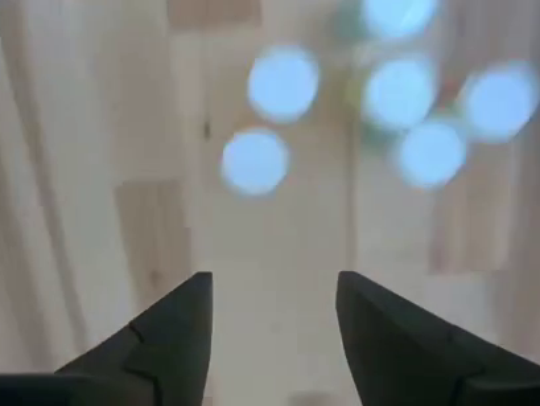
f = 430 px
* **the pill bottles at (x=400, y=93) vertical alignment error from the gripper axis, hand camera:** Up by 42 mm.
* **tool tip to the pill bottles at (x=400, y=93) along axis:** 72 mm.
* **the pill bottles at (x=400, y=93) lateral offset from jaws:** Right by 51 mm.
